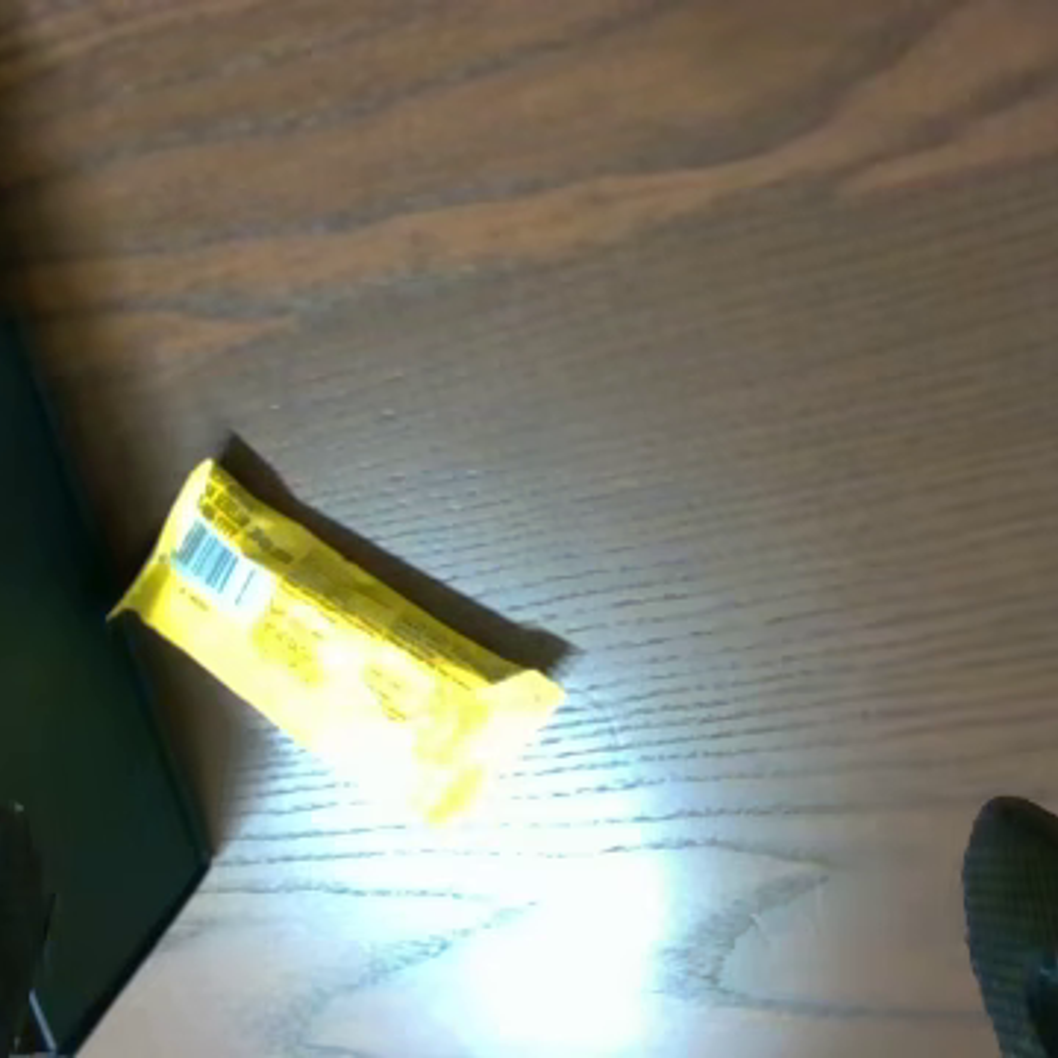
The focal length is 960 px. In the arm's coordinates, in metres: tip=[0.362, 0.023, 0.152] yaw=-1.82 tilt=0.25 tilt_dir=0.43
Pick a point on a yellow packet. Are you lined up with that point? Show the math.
Yellow packet: at (365, 677)
Spot straight below the gripper: (592, 511)
Offset right in the picture ~ -0.059 m
Offset up in the picture ~ -0.045 m
Picture right, in the arm's axes = (cos(yaw), sin(yaw)) = (cos(-1.82), sin(-1.82)) = (-0.247, -0.969)
Picture up, in the arm's axes = (-sin(yaw), cos(yaw)) = (0.969, -0.247)
Move = offset right * picture right + offset up * picture up = -0.059 * (-0.247, -0.969) + (-0.045) * (0.969, -0.247) = (-0.029, 0.068) m
Target = tip + move = (0.362, 0.023) + (-0.029, 0.068) = (0.333, 0.091) m
Distance to move = sqrt((-0.029)**2 + 0.068**2) = 0.074 m
Lined up (within 0.02 m)? 0.074 >= 0.02, so no
